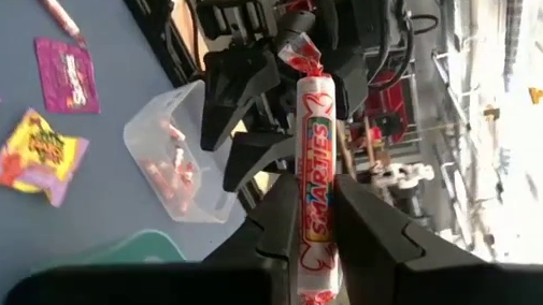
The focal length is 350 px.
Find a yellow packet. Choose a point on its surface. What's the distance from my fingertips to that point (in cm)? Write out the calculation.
Where the fingertips would meet: at (317, 187), depth ≈ 10.9 cm
Yellow packet: at (36, 163), depth ≈ 32.7 cm
Forward = object depth - fingertip depth = 32.7 - 10.9 = 21.8 cm
Right of the fingertips ≈ -24.5 cm
Down from the fingertips ≈ 1.5 cm
Distance = sqrt(forward^2 + right^2 + down^2) = sqrt(21.8^2 + (-24.5)^2 + 1.5^2) = 32.8 cm
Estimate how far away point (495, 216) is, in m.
4.733
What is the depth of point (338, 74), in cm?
27.4
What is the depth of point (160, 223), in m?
0.508
